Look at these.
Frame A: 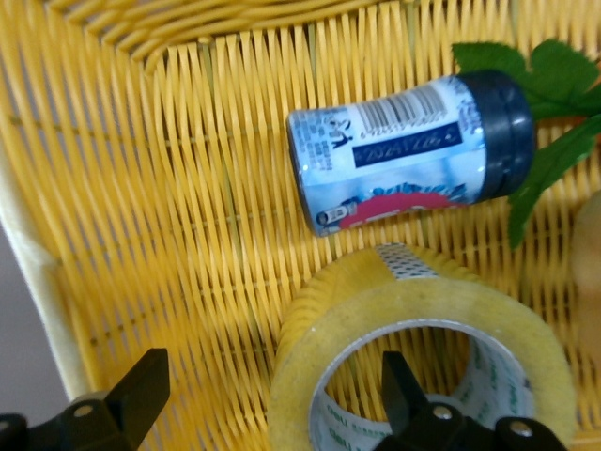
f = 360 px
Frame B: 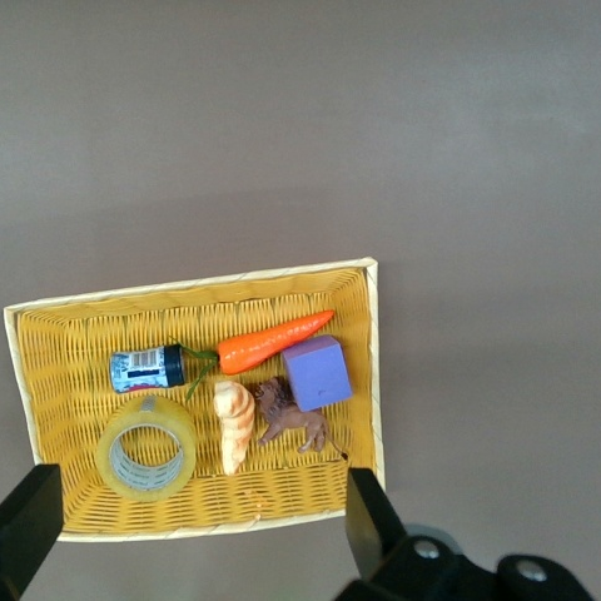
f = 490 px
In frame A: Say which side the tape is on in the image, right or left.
Right.
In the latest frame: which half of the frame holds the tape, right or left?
Left.
